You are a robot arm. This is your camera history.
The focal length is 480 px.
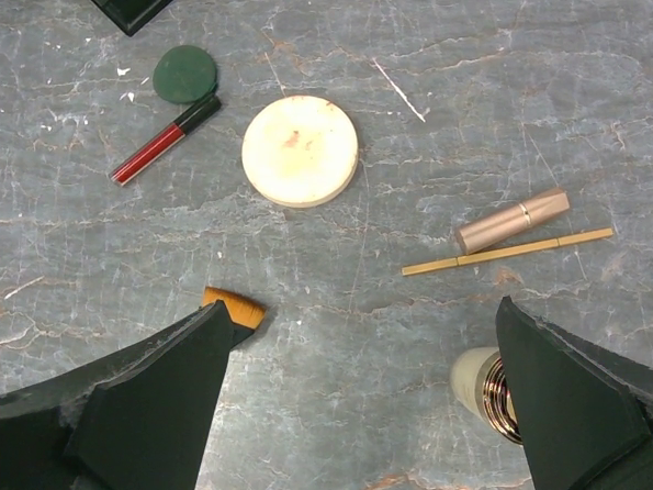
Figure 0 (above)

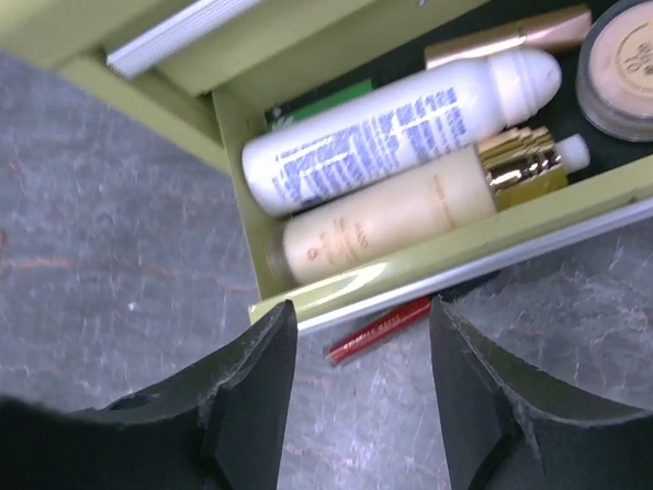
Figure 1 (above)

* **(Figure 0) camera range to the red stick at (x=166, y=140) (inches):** 14.5
